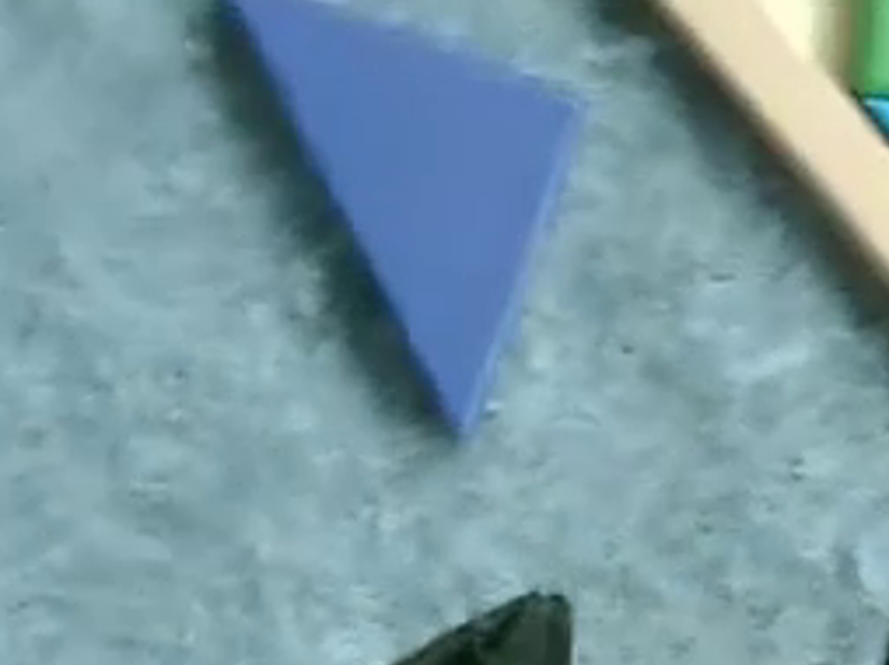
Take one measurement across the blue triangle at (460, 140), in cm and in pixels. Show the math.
True size: about 3.0 cm
Edge pixels: (337, 205), (554, 91)
Size in pixels = sqrt((554 - 337)^2 + (205 - 91)^2) = 245 px
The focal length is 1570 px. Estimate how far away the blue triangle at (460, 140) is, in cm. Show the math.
Depth = focal length * true size / size in pixels = 1570 * 3.0 / 245 = 19.2 cm
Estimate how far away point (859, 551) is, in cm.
20.8
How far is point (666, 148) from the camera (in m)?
0.204
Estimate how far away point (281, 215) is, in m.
0.199
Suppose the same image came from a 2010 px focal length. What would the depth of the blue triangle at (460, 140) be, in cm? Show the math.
Depth = focal length * true size / size in pixels = 2010 * 3.0 / 245 = 24.6 cm
